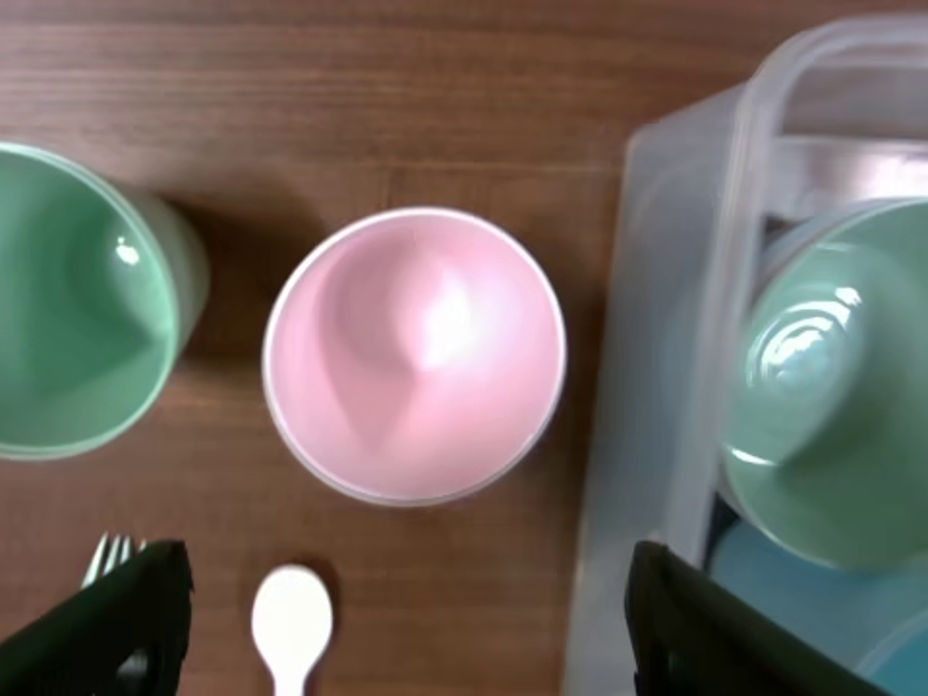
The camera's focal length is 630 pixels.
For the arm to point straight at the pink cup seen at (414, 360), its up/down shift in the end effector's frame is 0.04 meters down.
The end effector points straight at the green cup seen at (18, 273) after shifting 0.13 meters left and 0.01 meters up.
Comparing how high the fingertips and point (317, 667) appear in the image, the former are higher.
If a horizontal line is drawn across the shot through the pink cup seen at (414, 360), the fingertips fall below it.
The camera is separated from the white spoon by 0.26 meters.
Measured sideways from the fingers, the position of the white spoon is 0.05 meters left.
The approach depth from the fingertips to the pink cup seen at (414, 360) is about 0.14 meters.
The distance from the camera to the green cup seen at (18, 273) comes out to 0.20 meters.
